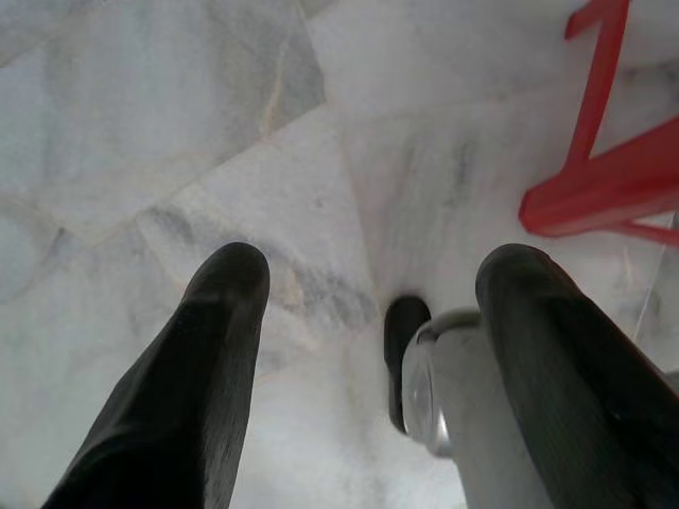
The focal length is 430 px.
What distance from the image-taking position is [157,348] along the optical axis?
0.064 m

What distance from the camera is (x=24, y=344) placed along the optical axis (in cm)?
70.2

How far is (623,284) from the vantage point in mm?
610

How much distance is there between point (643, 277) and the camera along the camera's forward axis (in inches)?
23.92

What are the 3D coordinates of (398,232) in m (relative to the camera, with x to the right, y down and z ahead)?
(0.087, -0.031, 0.637)

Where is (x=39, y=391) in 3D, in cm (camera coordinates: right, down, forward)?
(-48.7, 22.6, 70.0)

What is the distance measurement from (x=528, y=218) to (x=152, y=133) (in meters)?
0.579

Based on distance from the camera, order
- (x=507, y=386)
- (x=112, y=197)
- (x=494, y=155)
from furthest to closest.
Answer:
(x=112, y=197)
(x=494, y=155)
(x=507, y=386)

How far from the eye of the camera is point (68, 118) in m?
0.689

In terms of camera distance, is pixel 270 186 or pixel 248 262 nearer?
pixel 248 262

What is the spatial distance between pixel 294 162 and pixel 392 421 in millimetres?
414

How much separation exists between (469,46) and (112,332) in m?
0.699

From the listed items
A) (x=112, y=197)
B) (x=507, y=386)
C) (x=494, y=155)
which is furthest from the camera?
(x=112, y=197)

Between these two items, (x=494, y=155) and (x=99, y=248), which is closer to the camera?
(x=494, y=155)

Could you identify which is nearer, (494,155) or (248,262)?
(248,262)

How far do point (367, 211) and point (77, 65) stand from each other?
0.520 m

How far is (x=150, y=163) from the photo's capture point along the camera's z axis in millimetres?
673

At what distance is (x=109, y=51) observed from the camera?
0.680m

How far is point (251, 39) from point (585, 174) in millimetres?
504

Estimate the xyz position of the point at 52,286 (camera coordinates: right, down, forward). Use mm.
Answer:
(-462, 54, 694)

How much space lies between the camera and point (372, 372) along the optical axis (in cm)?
64.1

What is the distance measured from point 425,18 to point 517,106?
0.186 meters

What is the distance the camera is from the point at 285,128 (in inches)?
25.64
